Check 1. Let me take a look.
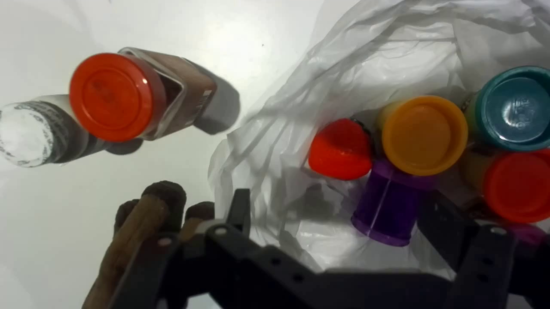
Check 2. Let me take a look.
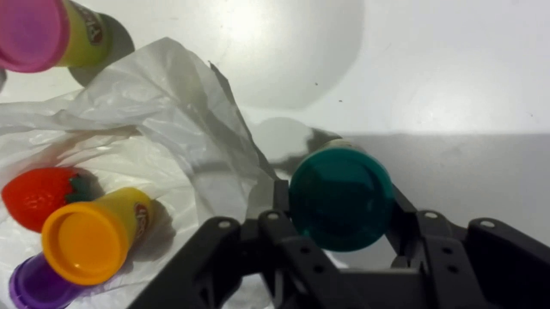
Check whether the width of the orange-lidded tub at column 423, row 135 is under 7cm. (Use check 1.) Yes
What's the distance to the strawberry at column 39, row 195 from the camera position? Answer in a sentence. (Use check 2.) By my estimate, the strawberry at column 39, row 195 is 20.6cm from the camera.
